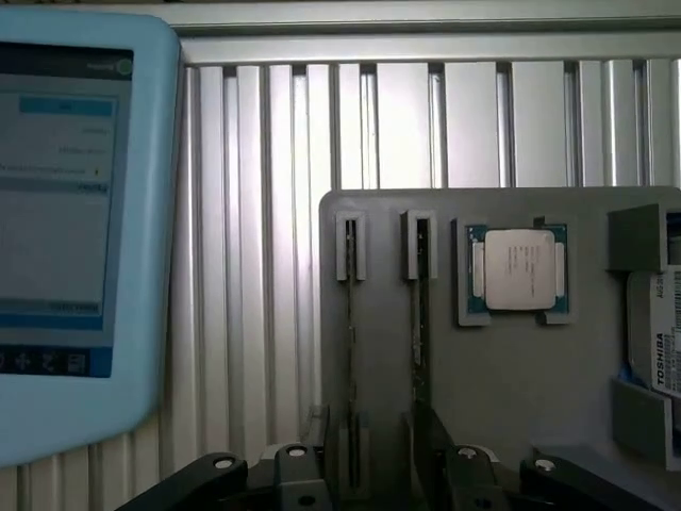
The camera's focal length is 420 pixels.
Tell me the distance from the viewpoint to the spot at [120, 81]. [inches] 8.3 in.
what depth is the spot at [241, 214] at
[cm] 24.1 cm.
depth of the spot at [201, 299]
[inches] 9.5 in.
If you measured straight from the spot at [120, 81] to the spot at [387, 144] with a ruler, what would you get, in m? 0.144 m.
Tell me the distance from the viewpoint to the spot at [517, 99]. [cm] 24.3 cm.
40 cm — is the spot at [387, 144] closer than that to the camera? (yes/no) Yes.
